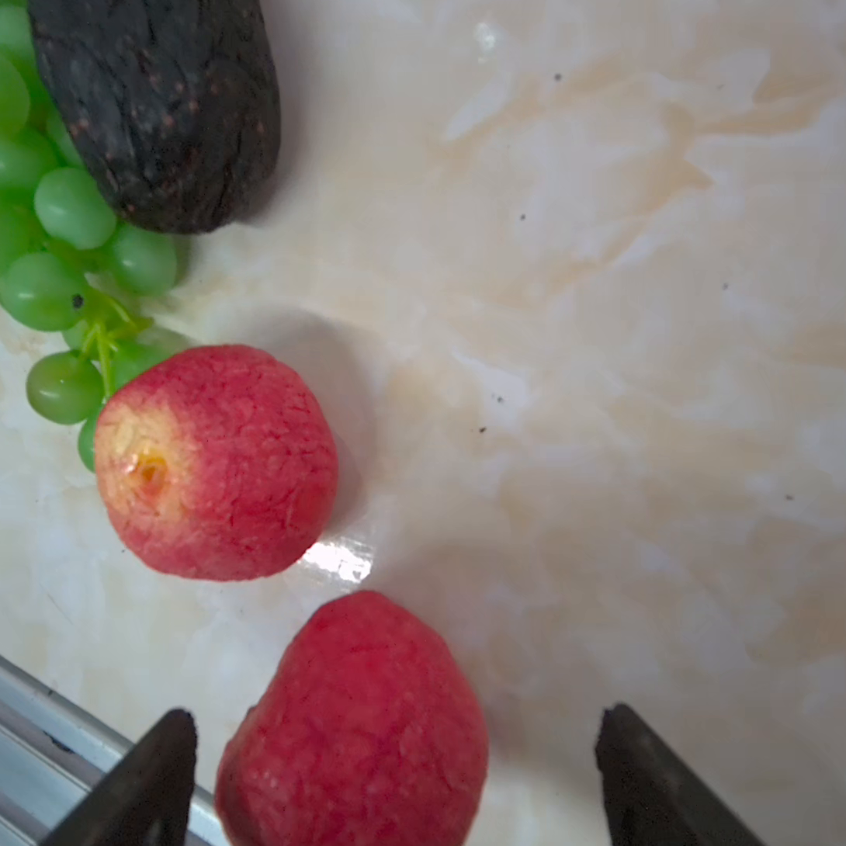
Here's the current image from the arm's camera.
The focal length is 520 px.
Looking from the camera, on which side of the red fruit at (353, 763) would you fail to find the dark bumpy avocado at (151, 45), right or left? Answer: Right
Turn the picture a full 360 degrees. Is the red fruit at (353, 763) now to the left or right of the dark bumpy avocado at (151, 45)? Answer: Right
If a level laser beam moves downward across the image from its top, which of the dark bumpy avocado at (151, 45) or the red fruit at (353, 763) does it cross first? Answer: The dark bumpy avocado
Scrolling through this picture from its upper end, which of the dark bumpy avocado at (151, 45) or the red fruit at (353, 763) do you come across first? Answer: The dark bumpy avocado
